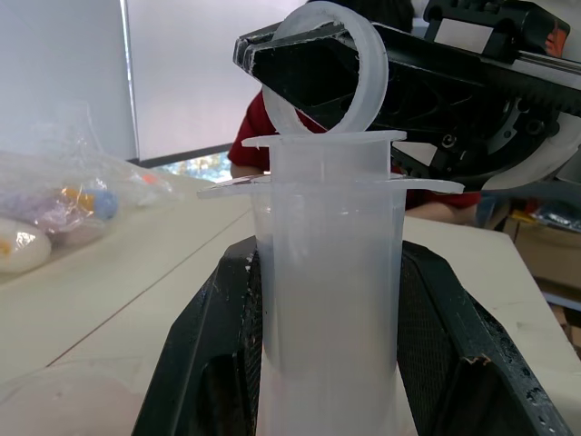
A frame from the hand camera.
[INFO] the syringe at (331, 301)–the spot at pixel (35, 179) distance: 39.7 cm
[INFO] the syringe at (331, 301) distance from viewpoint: 8.0 cm
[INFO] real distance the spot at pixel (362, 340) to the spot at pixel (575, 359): 34.5 cm
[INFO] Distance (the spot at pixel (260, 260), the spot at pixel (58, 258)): 36.7 cm
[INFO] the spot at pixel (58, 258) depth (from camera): 36.8 cm
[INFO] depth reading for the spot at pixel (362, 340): 8.2 cm
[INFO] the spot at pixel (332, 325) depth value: 8.1 cm
